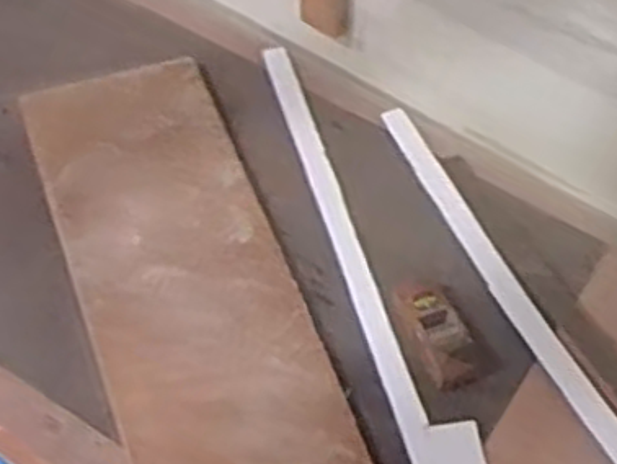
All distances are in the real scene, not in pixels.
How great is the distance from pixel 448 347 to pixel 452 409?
0.200ft

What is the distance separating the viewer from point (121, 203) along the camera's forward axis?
1.028 meters

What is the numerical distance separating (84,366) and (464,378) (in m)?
0.352

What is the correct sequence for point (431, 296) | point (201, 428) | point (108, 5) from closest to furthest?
point (201, 428)
point (431, 296)
point (108, 5)

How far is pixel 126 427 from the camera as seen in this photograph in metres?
0.861

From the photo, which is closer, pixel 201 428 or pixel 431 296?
pixel 201 428

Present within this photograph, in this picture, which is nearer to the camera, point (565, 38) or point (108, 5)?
point (565, 38)

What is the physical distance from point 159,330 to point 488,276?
0.331 meters

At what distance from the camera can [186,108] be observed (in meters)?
1.095

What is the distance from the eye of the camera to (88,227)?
1010 mm

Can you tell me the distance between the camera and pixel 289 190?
1039mm

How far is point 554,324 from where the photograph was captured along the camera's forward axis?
0.945 m

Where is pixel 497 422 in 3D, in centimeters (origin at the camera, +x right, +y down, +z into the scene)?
(17.4, 17.5, 89.2)

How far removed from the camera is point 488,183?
3.496 feet

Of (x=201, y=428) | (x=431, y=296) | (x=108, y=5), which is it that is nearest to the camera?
(x=201, y=428)

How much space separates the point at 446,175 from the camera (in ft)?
3.542

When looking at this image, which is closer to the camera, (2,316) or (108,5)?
(2,316)

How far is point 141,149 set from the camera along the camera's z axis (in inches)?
41.96

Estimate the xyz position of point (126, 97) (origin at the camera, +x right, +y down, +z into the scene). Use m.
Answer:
(-0.200, -0.148, 1.099)

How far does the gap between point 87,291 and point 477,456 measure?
15.83 inches

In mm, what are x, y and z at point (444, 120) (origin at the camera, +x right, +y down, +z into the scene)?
(155, -127, 1117)

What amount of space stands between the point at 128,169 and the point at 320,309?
266mm

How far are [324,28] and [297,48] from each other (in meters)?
0.105
